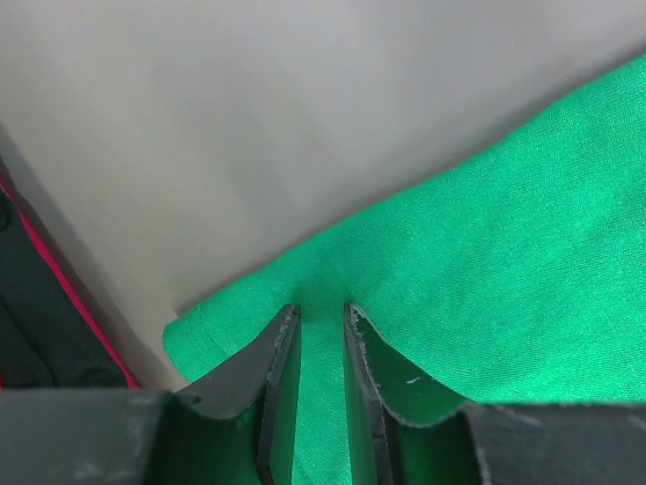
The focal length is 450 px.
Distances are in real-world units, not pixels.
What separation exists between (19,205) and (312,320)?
139mm

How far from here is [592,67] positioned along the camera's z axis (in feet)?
0.366

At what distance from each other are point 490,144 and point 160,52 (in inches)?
4.25

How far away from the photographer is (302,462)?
0.168 m

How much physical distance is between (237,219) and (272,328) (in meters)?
0.052

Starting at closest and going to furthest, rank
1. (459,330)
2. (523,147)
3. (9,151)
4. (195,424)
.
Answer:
(195,424)
(523,147)
(459,330)
(9,151)

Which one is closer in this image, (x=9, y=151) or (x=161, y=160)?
(x=161, y=160)

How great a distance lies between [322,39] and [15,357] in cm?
15.3

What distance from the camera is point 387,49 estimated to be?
12.6 cm

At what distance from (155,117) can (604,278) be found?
5.80 inches

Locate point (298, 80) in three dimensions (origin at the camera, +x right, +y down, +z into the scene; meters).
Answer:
(-0.007, -0.048, 0.136)

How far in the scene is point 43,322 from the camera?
0.551 ft

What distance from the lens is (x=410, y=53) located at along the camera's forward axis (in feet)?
0.407

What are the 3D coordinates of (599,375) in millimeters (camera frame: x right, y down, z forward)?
(77, 37, 125)

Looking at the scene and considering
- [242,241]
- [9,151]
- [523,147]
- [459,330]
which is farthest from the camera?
[9,151]

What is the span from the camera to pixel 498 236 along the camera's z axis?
125 mm

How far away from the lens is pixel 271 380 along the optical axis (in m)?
0.084

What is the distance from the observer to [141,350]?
7.57 inches

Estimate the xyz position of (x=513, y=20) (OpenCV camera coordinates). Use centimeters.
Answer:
(4.7, -5.5, 11.4)

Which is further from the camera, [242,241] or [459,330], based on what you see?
[242,241]

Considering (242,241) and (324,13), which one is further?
(242,241)

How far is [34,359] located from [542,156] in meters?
0.182

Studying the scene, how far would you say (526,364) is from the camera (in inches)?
5.17
